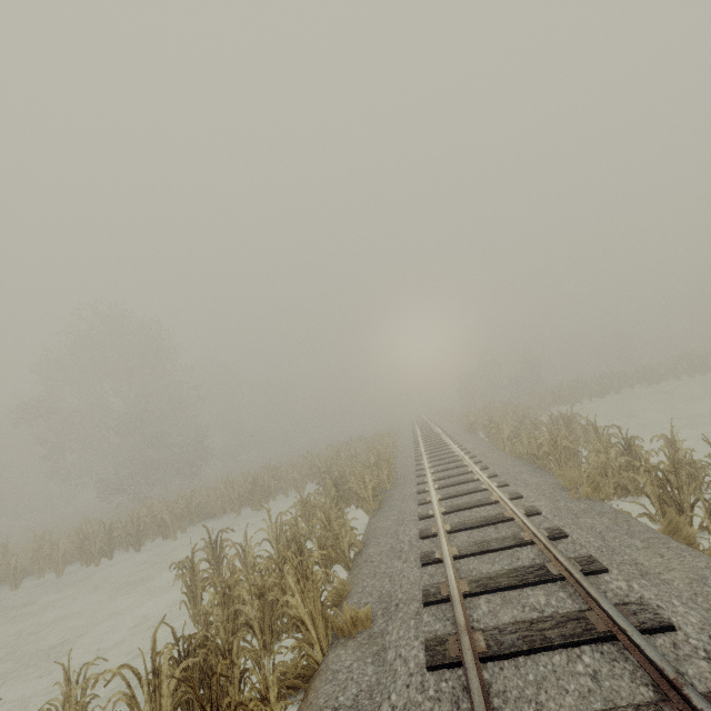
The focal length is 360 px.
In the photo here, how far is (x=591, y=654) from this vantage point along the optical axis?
3473 mm

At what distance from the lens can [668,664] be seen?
2895mm

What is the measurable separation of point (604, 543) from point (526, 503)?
7.81ft

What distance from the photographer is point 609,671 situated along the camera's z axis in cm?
324

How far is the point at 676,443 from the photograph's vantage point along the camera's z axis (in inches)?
351

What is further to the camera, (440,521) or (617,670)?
(440,521)

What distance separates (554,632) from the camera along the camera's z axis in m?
3.80

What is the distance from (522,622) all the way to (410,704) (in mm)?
1558

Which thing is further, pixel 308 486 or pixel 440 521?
pixel 308 486

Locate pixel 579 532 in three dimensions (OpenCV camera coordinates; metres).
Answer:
(3.78, 2.99, 6.00)

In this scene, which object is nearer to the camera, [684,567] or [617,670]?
[617,670]

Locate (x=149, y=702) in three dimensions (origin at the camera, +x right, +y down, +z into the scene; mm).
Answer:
(-2416, 4070, 4168)

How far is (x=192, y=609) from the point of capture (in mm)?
7773

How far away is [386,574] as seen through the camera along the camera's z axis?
6582mm

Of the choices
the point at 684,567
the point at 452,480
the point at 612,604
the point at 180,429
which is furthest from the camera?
the point at 180,429

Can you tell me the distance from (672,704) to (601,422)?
21.2 m

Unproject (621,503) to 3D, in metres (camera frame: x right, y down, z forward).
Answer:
(6.37, 3.55, 8.52)

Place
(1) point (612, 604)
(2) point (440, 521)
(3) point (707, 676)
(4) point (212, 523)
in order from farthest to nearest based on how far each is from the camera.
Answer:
(4) point (212, 523), (2) point (440, 521), (1) point (612, 604), (3) point (707, 676)

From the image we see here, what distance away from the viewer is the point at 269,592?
6.46 metres

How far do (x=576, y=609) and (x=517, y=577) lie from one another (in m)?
0.93

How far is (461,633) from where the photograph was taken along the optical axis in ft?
12.8

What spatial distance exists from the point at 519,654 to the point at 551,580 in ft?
4.79

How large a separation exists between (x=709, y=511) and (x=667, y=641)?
12.6ft
